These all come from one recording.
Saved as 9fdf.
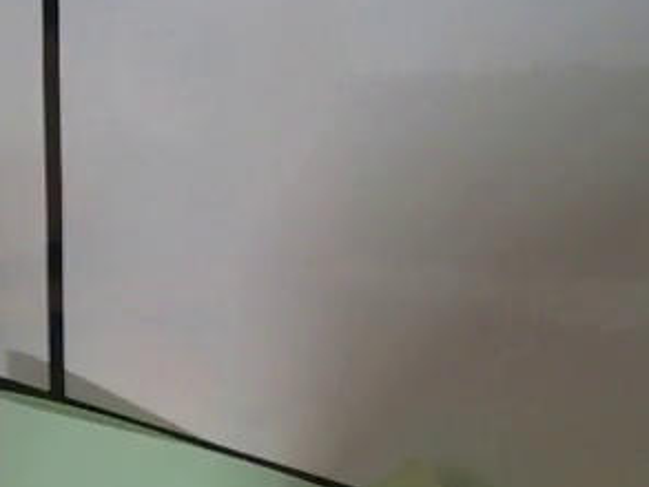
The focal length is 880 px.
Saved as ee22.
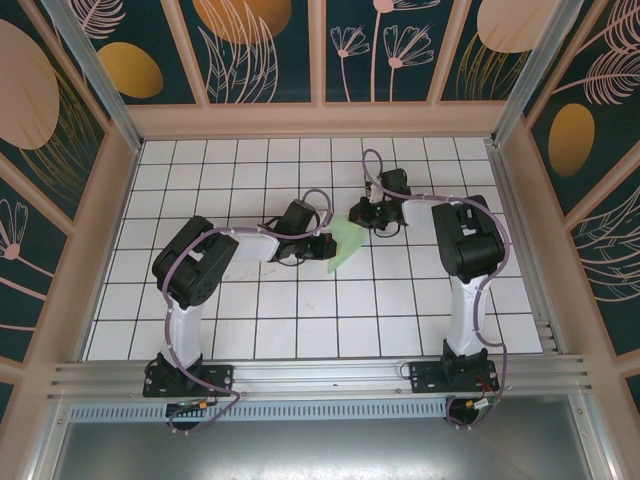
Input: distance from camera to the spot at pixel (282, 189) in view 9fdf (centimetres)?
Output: The distance from the camera to the spot at pixel (282, 189) in view 9fdf is 9.0 cm.
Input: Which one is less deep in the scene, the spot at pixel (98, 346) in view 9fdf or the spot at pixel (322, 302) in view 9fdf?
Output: Measured from the camera, the closer of the spot at pixel (98, 346) in view 9fdf and the spot at pixel (322, 302) in view 9fdf is the spot at pixel (322, 302) in view 9fdf.
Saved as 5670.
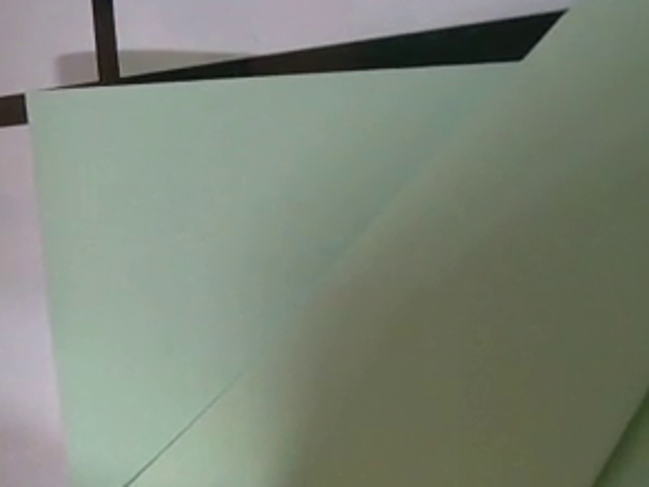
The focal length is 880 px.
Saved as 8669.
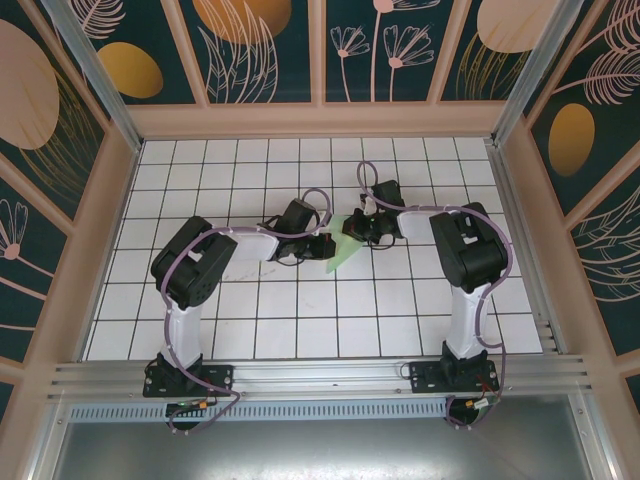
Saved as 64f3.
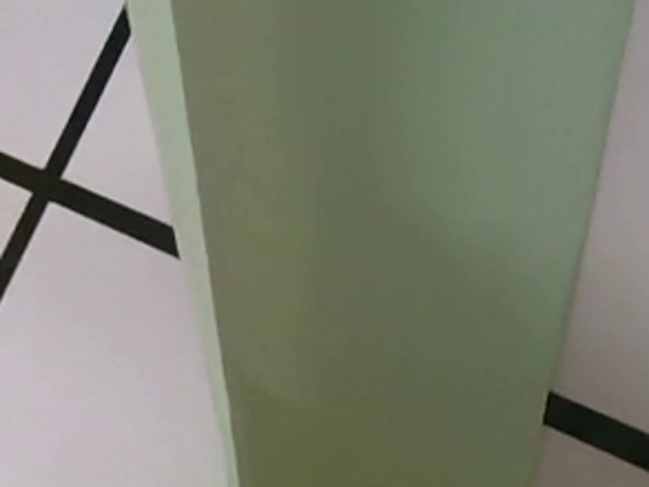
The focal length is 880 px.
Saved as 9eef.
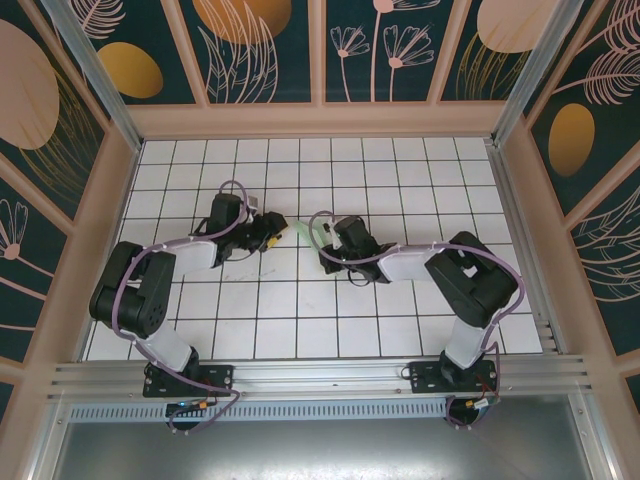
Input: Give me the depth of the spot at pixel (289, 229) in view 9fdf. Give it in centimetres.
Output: The z-distance from the camera to the spot at pixel (289, 229) in view 9fdf is 9.0 cm.
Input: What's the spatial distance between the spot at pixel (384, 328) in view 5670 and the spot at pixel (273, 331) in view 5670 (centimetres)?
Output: The straight-line distance between the spot at pixel (384, 328) in view 5670 and the spot at pixel (273, 331) in view 5670 is 1.4 cm.
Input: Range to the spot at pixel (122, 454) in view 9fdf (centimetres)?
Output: The spot at pixel (122, 454) in view 9fdf lies at roughly 10.7 cm from the camera.
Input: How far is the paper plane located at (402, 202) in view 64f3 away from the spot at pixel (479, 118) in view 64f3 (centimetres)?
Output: The actual distance between the paper plane located at (402, 202) in view 64f3 and the spot at pixel (479, 118) in view 64f3 is close to 1.5 cm.
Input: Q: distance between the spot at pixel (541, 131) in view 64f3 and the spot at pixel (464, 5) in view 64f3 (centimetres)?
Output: distance from the spot at pixel (541, 131) in view 64f3 to the spot at pixel (464, 5) in view 64f3 is roughly 2.1 cm
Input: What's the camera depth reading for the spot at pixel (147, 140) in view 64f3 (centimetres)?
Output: From the lens, the spot at pixel (147, 140) in view 64f3 is about 13.2 cm away.
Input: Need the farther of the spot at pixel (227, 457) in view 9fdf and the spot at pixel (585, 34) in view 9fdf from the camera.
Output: Measured from the camera, the farther of the spot at pixel (227, 457) in view 9fdf and the spot at pixel (585, 34) in view 9fdf is the spot at pixel (227, 457) in view 9fdf.
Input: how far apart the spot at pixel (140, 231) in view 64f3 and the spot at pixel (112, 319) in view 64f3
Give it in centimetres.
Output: Measured in 3D, the distance from the spot at pixel (140, 231) in view 64f3 to the spot at pixel (112, 319) in view 64f3 is 1.4 cm.
